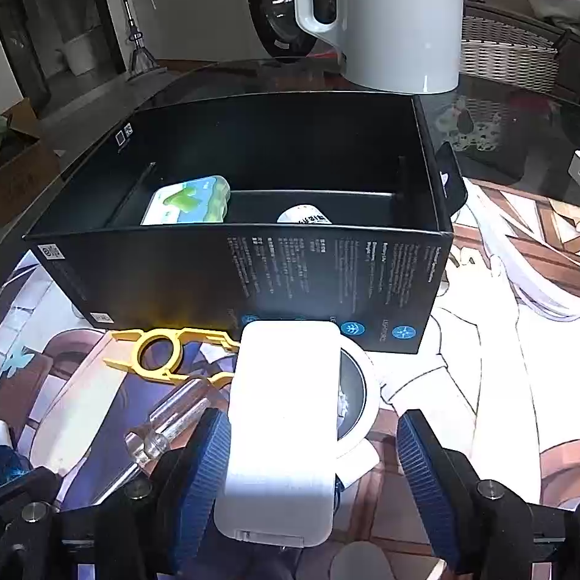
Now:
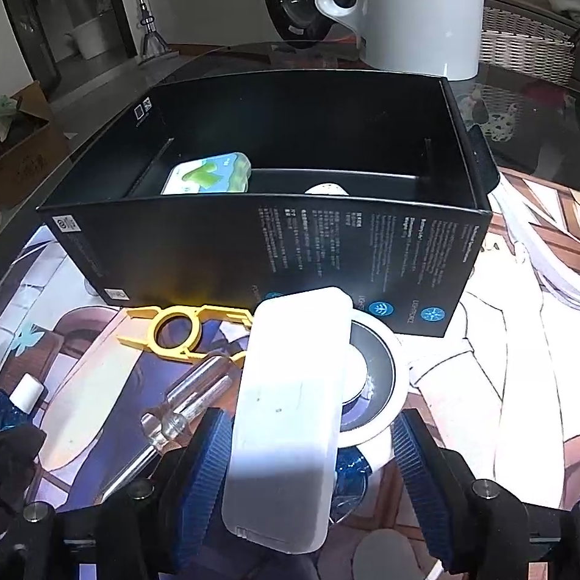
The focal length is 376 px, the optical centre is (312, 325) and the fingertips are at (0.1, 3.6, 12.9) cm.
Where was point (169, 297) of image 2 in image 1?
[151, 320]
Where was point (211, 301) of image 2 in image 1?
[192, 324]
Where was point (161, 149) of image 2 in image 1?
[143, 173]
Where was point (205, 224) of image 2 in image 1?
[182, 250]
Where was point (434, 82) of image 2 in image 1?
[406, 100]
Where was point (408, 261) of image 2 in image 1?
[374, 283]
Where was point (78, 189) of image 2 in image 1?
[63, 216]
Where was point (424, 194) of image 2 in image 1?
[395, 212]
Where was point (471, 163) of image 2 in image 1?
[435, 185]
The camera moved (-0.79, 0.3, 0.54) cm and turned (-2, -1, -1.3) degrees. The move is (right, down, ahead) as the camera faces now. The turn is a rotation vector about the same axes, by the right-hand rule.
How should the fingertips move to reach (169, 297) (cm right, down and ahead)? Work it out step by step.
Match in image 1: (151, 320)
Lens distortion: too large to triangulate
Depth: about 16.8 cm
Right of the camera: about -6.8 cm
Down from the camera: about -1.3 cm
Offset = (right, down, depth) - fingertips = (-6.8, -1.3, 16.8) - (0.1, 3.6, 12.9) = (-6.9, -4.9, 3.9) cm
Between the fingers? no
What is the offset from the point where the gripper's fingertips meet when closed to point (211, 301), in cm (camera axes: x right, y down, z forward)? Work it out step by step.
Match in image 1: (192, 324)
Lens distortion: too large to triangulate
Depth: about 16.6 cm
Right of the camera = (x - centre x) * depth / focal length = (211 - 312) * 16.6 / 376 = -4.5 cm
Down from the camera = (y - centre y) * depth / focal length = (301 - 325) * 16.6 / 376 = -1.1 cm
Offset = (right, down, depth) - fingertips = (-4.5, -1.1, 16.6) - (0.1, 3.6, 12.9) = (-4.6, -4.7, 3.7) cm
Between the fingers? no
